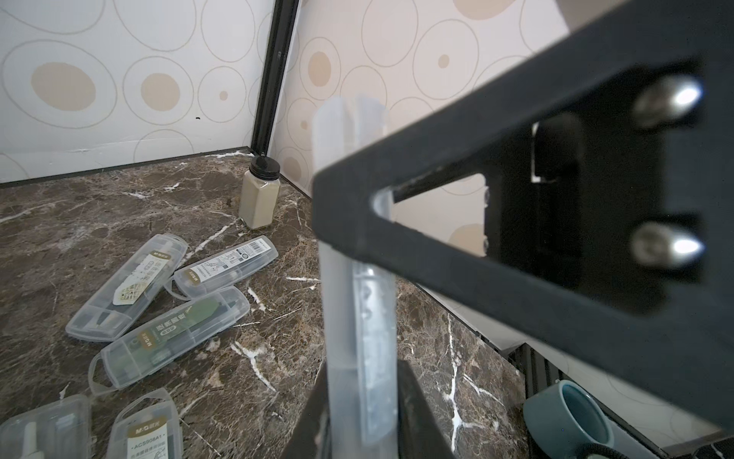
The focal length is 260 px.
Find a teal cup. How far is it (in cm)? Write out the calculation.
Location: (567, 421)
Endpoints: (534, 440), (599, 407)
Apparent size = √((599 - 534)² + (440 - 407)²) = 73 px
Real size ≈ 10.0 cm
Distance = focal length · real size / apparent size = 260 · 10.0 / 73 = 35.6 cm
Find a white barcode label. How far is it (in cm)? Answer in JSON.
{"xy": [256, 247], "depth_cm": 37.4}
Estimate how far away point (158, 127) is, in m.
0.45
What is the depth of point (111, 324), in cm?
24.5
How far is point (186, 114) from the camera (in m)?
0.47
